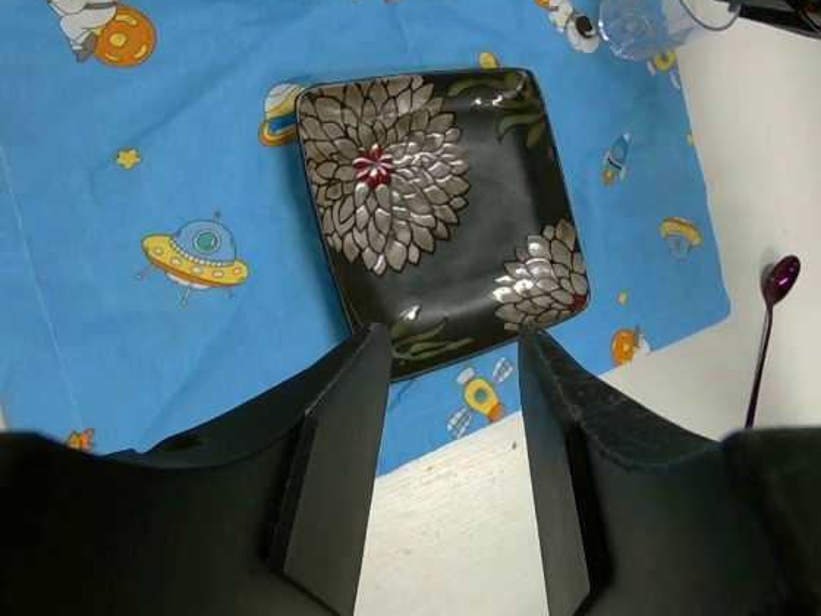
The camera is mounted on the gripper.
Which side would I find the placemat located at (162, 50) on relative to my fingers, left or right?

Left.

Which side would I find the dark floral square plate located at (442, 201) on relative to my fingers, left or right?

Left.

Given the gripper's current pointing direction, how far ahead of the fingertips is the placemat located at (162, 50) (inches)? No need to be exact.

9 in.

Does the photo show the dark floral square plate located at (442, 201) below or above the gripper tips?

Above.

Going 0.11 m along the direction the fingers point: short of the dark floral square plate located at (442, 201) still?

Yes.

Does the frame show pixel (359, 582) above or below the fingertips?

Below.

